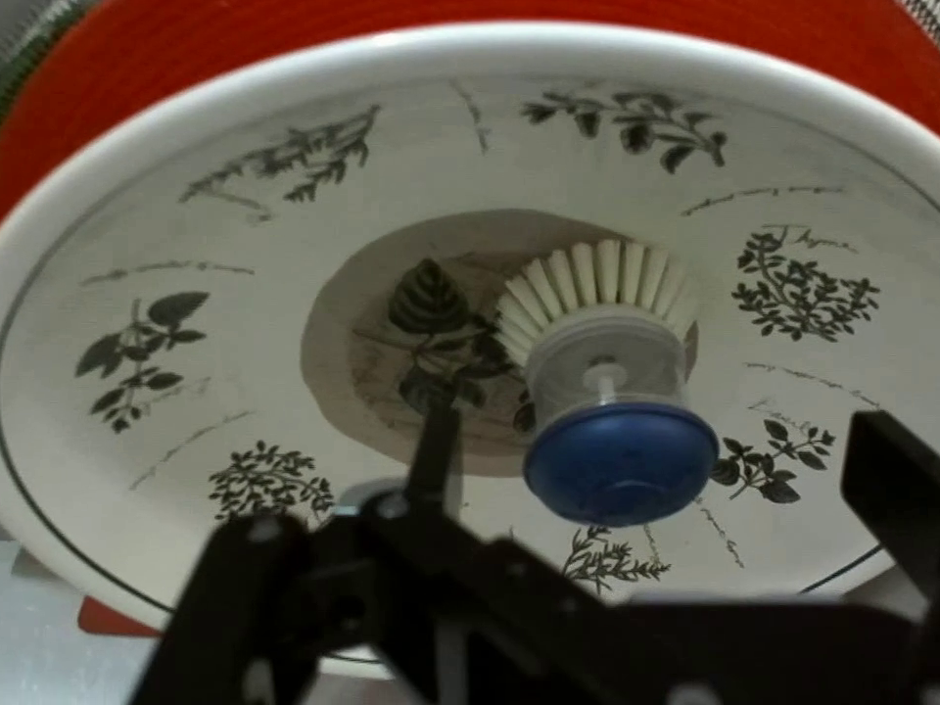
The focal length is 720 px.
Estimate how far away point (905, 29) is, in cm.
19.4
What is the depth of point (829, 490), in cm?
29.2
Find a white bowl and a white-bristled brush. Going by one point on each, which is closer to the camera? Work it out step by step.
White bowl: at (156, 251), depth ≈ 20.1 cm
White-bristled brush: at (591, 275), depth ≈ 23.2 cm
Depths: 20.1 < 23.2
Closer: white bowl
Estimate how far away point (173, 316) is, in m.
0.231
